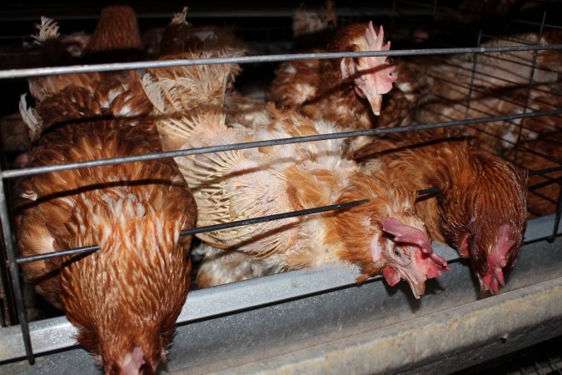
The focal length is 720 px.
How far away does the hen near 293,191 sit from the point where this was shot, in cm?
approx. 77 cm
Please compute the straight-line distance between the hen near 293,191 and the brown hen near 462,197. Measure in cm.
approx. 19 cm
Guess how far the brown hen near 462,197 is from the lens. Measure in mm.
approx. 809 mm
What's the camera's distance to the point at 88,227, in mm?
approx. 674 mm
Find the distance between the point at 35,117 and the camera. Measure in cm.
approx. 87 cm
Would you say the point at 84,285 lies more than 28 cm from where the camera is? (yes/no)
yes
